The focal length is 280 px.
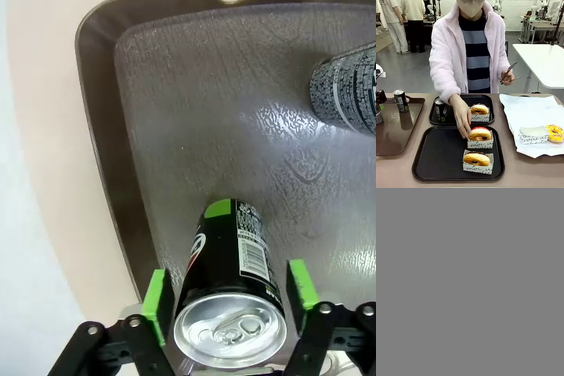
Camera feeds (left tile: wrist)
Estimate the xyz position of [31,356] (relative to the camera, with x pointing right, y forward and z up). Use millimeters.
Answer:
(-269, 366, -280)

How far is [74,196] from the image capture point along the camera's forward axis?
239mm

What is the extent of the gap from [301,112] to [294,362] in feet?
0.55

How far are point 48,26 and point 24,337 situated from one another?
1.362 feet

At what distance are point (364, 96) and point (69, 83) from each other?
0.677 feet

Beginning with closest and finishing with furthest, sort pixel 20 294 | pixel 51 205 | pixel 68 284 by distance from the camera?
pixel 51 205
pixel 68 284
pixel 20 294

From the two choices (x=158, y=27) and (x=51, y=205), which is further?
(x=51, y=205)

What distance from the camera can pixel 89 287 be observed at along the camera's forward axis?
0.894 feet

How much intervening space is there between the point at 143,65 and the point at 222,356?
7.49 inches

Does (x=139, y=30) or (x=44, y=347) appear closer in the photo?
(x=139, y=30)

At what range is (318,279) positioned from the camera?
233mm

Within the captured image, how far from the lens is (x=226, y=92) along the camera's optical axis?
192 millimetres

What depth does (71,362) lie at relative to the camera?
78 millimetres

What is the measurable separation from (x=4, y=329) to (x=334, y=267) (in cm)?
47.6

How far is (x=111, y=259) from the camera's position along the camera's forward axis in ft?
0.84

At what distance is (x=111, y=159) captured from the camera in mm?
200

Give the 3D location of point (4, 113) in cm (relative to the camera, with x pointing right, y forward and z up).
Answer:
(-17.5, 22.3, 7.0)

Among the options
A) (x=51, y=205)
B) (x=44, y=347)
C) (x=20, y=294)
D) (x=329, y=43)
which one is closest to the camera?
(x=329, y=43)

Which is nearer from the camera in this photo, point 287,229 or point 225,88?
point 225,88

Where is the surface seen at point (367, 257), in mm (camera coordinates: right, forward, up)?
(166, 220, -65)

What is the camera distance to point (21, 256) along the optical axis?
27.7 centimetres

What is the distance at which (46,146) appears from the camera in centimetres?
22.7

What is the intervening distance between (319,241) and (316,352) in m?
0.17
